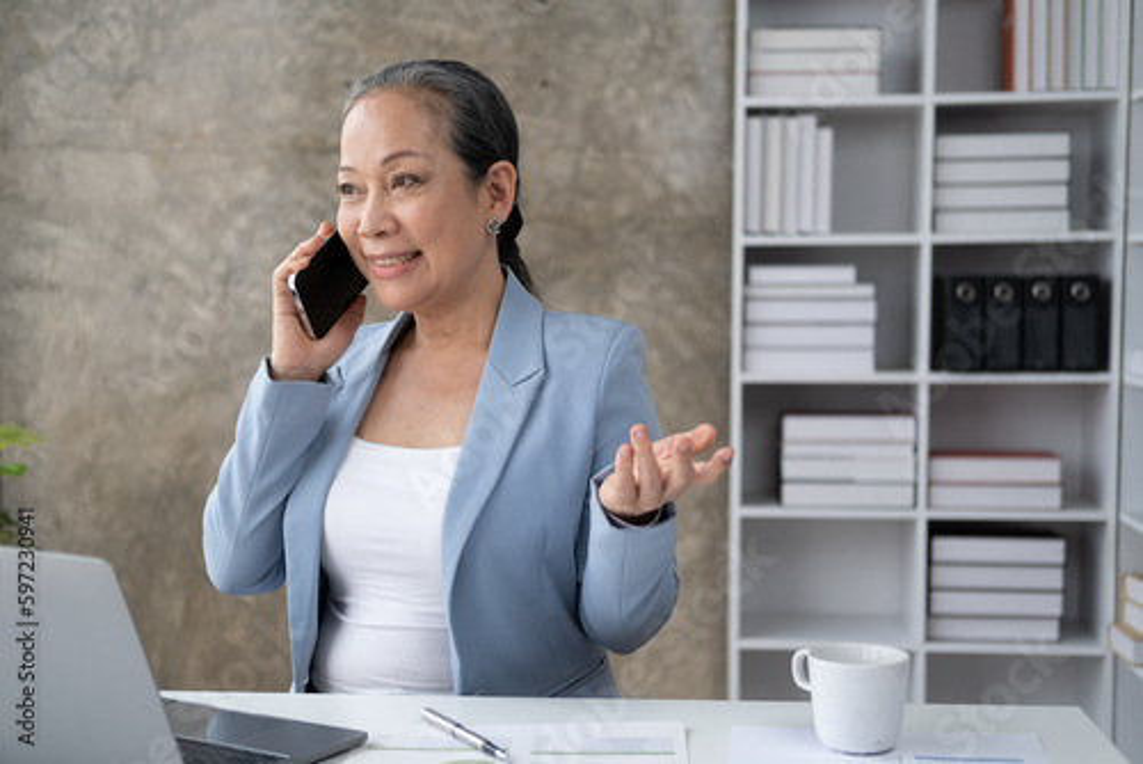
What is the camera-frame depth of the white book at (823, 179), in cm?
293.4
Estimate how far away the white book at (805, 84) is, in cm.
291.2
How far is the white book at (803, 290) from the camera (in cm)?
292.4
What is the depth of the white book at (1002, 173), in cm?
290.2
